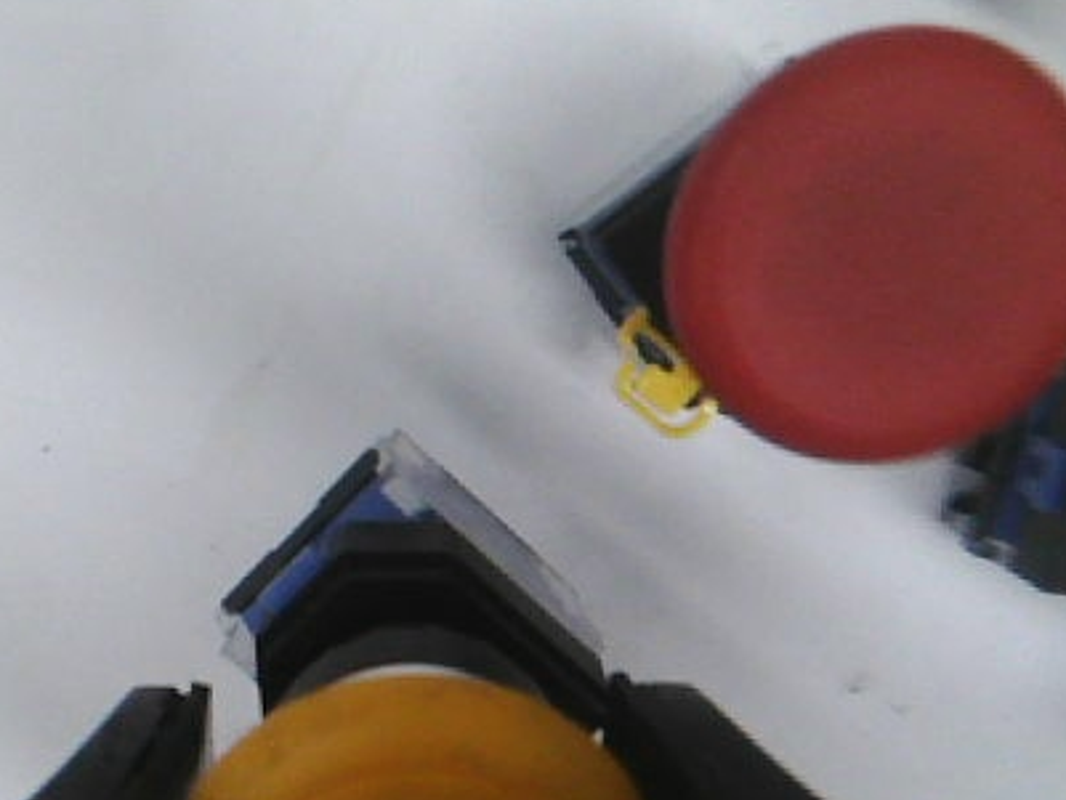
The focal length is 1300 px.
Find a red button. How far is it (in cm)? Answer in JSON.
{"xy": [889, 229], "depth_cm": 11.4}
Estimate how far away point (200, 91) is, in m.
0.187
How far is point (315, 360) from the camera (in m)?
0.196
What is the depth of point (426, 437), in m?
0.199
